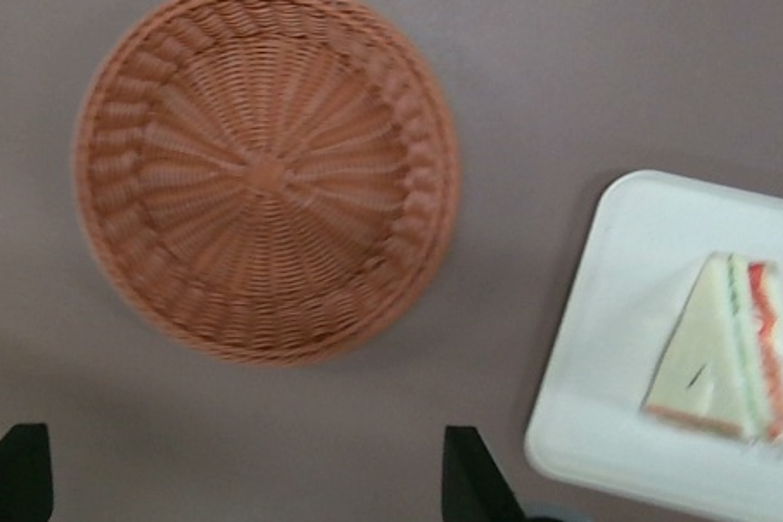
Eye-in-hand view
Before grasping, in my camera's picture, do I need to go up or down to point straight at the reddish-brown wicker basket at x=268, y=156?
up

How much further along its pointing direction must the tool tip go to reach the level of the reddish-brown wicker basket?
~387 mm

